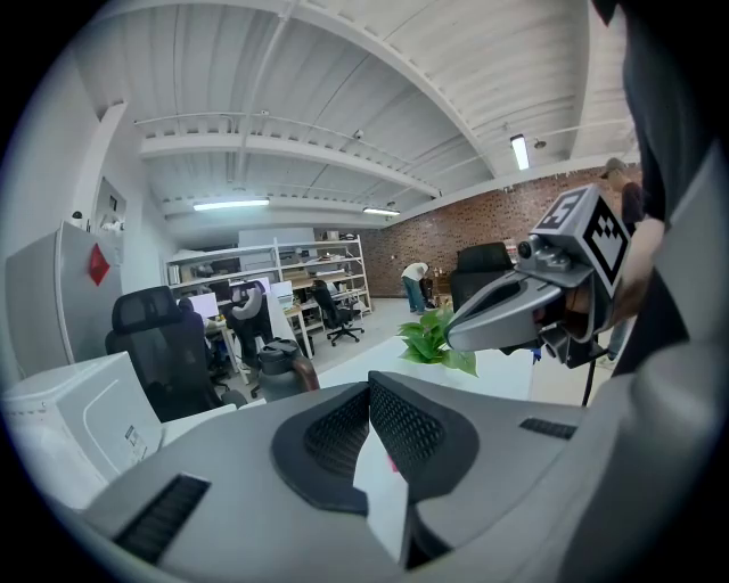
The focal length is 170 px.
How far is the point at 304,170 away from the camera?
2350 millimetres

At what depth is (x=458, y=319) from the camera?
0.147 m

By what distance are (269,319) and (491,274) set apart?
1736mm

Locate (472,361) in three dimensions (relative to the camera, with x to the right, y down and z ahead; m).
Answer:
(0.220, 0.154, 0.312)

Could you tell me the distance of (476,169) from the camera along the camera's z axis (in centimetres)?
281.6

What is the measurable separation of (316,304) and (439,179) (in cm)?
373.7

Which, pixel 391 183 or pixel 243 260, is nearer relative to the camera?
pixel 391 183

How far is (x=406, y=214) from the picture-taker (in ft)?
15.770

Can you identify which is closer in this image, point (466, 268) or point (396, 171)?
point (466, 268)

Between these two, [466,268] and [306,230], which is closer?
[466,268]

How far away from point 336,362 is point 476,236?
4.149 m

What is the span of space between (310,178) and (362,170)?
0.931 m

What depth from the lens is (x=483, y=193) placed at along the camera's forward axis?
3.338m

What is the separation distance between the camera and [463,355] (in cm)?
32.4

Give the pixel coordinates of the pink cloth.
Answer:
(391, 461)

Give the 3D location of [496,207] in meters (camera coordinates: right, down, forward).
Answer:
(3.009, -1.883, 3.256)

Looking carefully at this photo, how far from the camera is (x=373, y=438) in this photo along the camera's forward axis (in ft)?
0.976

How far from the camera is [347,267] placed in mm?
4277
